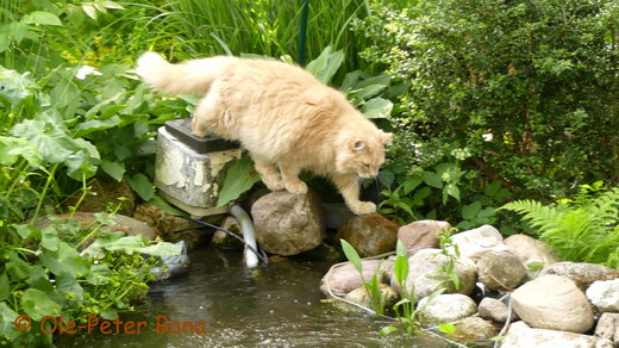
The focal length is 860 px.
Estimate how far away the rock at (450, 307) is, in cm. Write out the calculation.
Opposite edges: (416, 310), (477, 306)
Real span ≈ 30.8 cm
Span in the image = √((477 - 416)² + (310 - 306)²) = 61 px
Distance from the camera = focal length × real span / span in the image = 860 × 30.8 / 61 = 434.2 cm
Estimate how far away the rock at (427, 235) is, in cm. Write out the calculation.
Opposite edges: (397, 239), (450, 224)
Real span ≈ 32.3 cm
Span in the image = √((450 - 397)² + (239 - 224)²) = 55 px
Distance from the camera = focal length × real span / span in the image = 860 × 32.3 / 55 = 505.1 cm
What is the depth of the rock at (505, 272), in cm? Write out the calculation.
Opposite edges: (477, 272), (527, 272)
Real span ≈ 26.5 cm
Span in the image = 527 - 477 = 50 px
Distance from the camera = focal length × real span / span in the image = 860 × 26.5 / 50 = 455.8 cm
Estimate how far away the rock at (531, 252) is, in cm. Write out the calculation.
Opposite edges: (504, 239), (559, 260)
Real span ≈ 32.5 cm
Span in the image = √((559 - 504)² + (260 - 239)²) = 59 px
Distance from the camera = focal length × real span / span in the image = 860 × 32.5 / 59 = 473.7 cm
